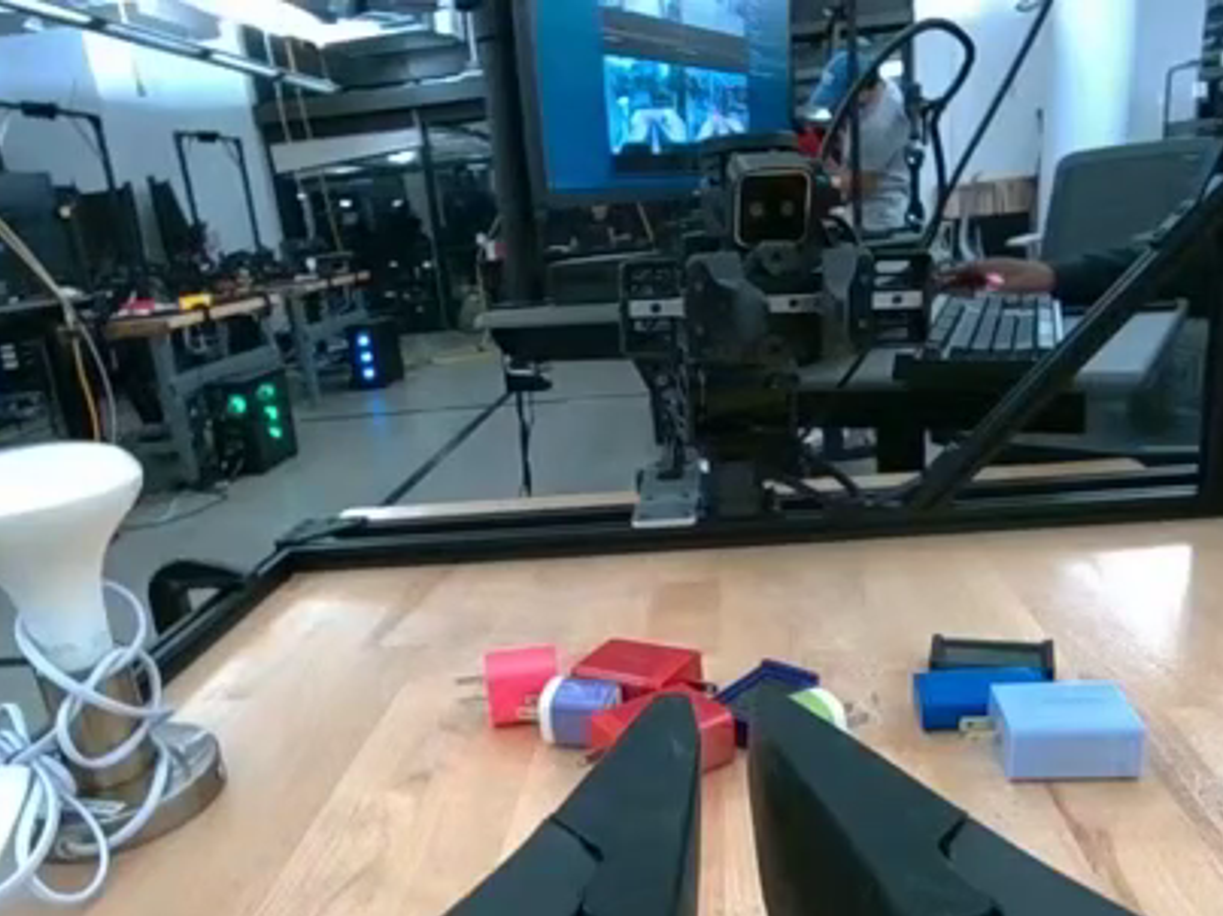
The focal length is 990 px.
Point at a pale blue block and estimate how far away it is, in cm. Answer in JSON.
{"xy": [1072, 729], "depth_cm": 41.6}
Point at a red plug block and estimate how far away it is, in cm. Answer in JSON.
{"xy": [647, 668], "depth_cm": 48.9}
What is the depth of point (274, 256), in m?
5.144
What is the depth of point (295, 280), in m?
4.998
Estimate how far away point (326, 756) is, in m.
0.507
